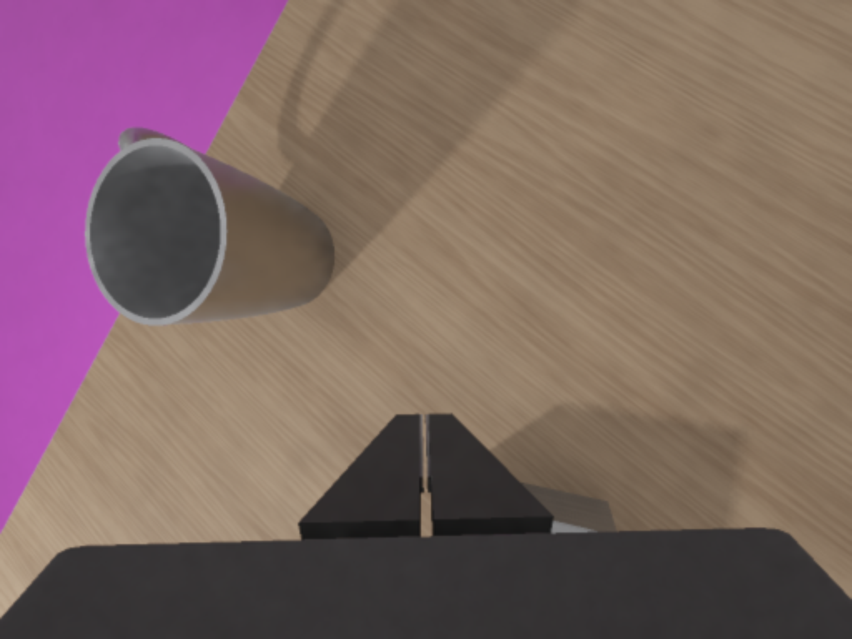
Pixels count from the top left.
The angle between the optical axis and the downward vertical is 17°.
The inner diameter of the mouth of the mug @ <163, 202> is 3 in.
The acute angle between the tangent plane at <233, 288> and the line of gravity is 1°.
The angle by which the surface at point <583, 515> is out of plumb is 0°.
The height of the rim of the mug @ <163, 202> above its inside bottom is 4 in.
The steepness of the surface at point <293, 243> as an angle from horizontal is 87°.
